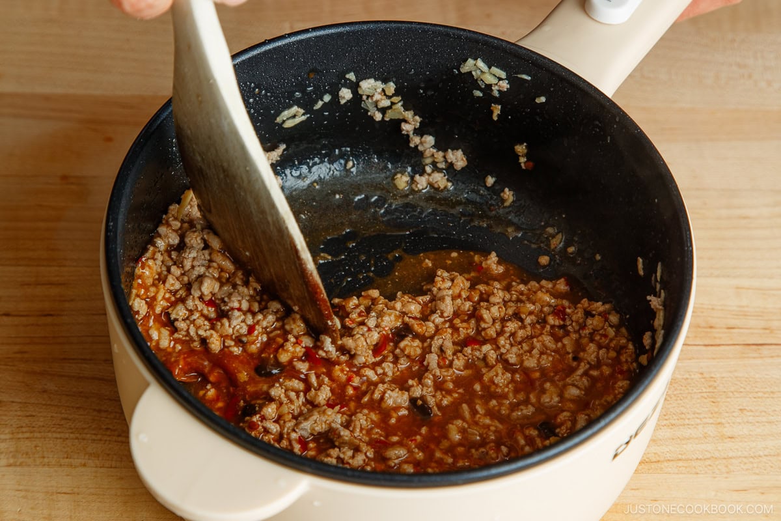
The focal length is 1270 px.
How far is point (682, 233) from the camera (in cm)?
41.7
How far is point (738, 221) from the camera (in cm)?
51.9
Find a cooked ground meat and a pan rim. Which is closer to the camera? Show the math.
Cooked ground meat: pixel (384, 357), depth ≈ 45.9 cm
Pan rim: pixel (360, 475), depth ≈ 35.4 cm
Compare the depths: 35.4 < 45.9
Answer: pan rim
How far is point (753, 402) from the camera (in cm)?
46.6
